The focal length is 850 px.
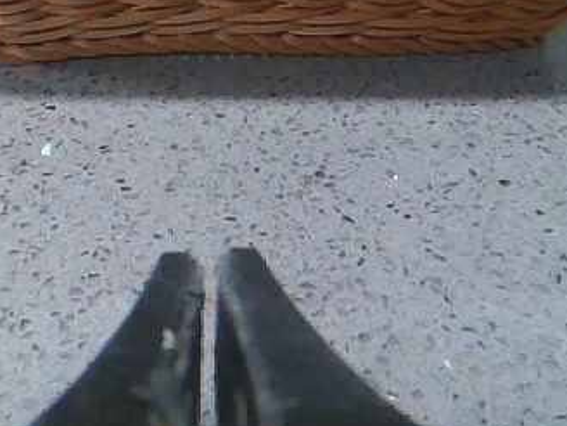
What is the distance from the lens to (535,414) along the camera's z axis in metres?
0.166

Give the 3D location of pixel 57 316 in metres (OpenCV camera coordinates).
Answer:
(-0.045, 0.021, 0.172)

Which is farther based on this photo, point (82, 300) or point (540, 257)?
point (540, 257)

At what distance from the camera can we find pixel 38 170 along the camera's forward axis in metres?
0.204

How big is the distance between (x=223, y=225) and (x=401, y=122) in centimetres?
6.5

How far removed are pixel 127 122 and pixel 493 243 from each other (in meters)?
0.096

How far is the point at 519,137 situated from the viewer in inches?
9.09

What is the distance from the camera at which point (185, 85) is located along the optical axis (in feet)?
0.777

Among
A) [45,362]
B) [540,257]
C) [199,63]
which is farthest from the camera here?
[199,63]

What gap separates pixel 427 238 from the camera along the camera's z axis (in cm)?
19.9

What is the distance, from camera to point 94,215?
0.637 ft

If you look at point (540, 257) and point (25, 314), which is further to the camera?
point (540, 257)

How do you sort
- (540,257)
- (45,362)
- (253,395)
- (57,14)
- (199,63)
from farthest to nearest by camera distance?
(199,63), (57,14), (540,257), (45,362), (253,395)

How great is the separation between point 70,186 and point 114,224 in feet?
0.059

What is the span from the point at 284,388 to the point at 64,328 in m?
0.100

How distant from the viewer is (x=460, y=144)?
226 mm

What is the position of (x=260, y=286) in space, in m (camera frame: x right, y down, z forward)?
(-0.003, 0.009, 0.102)

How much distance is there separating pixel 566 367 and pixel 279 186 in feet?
0.239

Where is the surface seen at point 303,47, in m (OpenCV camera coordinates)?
(0.006, -0.048, 0.245)

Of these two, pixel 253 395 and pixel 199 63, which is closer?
pixel 253 395

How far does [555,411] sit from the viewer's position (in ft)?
0.548

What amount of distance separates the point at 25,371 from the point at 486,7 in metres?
0.153

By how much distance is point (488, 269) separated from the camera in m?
0.193
